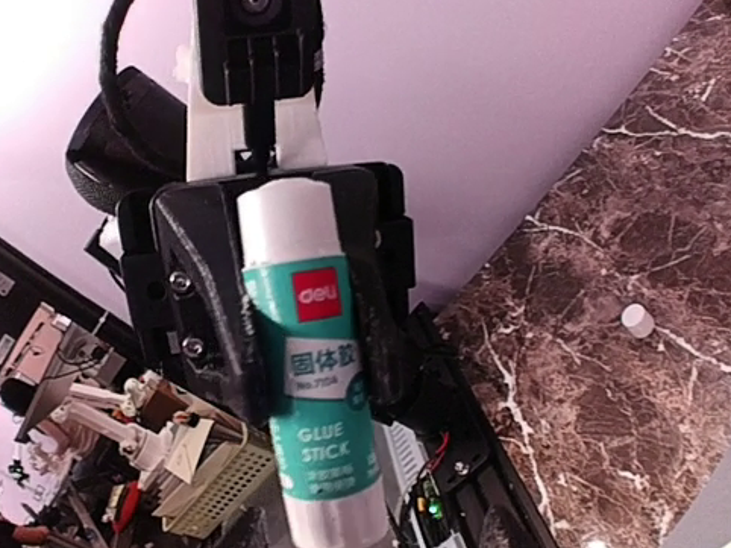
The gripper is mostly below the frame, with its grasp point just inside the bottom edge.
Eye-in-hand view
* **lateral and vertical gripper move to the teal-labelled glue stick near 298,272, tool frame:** left: 0.02 m and up: 0.04 m
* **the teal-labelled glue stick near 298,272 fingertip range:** 0.05 m
